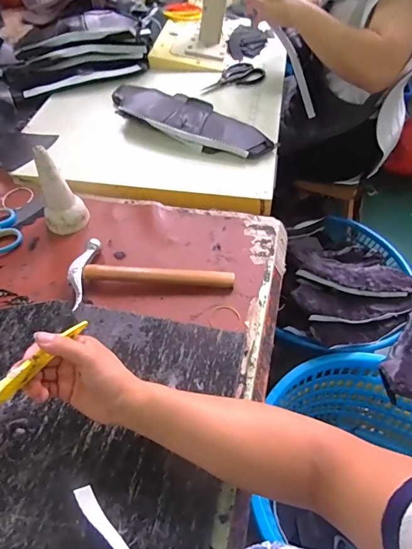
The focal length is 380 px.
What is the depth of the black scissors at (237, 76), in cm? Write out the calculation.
Opposite edges: (202, 89), (265, 77)
True size parallel to the image plane: about 15.4 cm
Size in the image = sqrt((265 - 202)^2 + (89 - 77)^2) = 64 px
Depth = focal length * true size / size in the image = 380 * 15.4 / 64 = 91.4 cm
